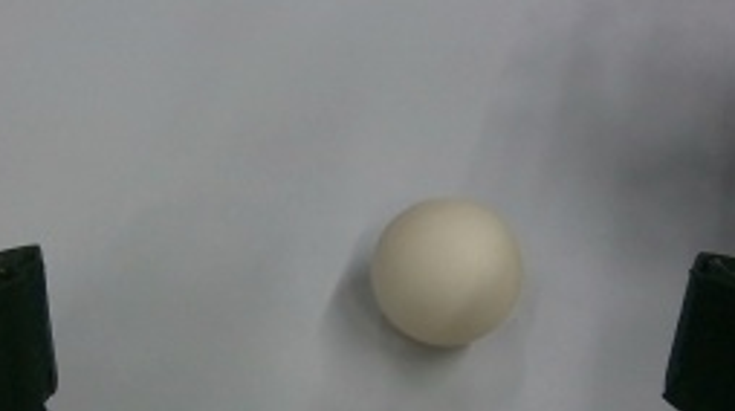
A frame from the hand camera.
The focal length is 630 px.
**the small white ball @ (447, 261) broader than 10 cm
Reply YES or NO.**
NO.

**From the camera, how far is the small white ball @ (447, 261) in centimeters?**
15.7

